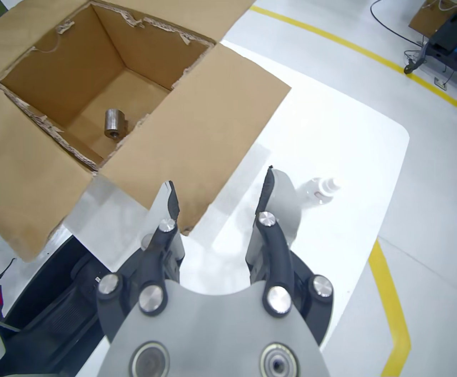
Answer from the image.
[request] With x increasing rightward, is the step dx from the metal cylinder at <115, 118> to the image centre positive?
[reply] Yes.
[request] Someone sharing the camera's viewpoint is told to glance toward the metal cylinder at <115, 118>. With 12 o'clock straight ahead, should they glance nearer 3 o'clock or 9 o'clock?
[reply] 9 o'clock.
